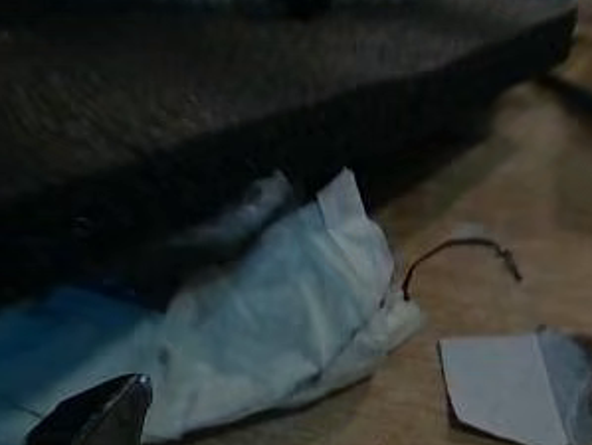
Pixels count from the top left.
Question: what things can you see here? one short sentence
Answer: there's a big dark slab, a crumpled pale cloth or bag, a thin curved strip, a flat card-like piece and a wooden-looking surface.

Question: Next, the distance between the surface at (448, 252) and the dark foam slab at (86, 74).
Answer: about 10.1 centimeters

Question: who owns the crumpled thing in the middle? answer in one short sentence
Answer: i can't tell who owns it from the photo.

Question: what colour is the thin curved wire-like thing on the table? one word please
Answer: black

